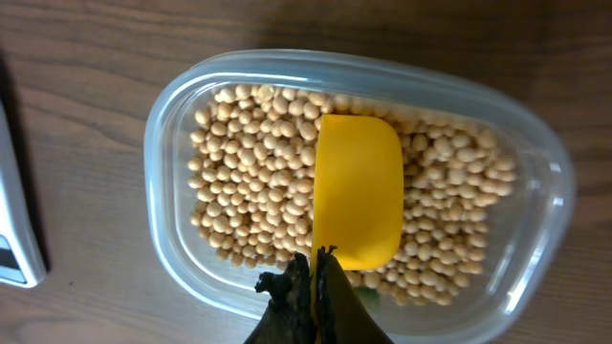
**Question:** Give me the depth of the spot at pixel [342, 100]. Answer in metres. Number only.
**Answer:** 0.126

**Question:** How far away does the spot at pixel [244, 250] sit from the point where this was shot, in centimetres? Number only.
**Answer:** 15.7

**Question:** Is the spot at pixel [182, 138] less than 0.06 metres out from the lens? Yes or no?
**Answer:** no

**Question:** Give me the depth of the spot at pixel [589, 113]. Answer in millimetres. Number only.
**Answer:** 159

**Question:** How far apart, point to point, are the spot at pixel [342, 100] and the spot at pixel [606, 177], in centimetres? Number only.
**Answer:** 16.0

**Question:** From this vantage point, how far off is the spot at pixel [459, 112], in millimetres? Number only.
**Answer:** 108

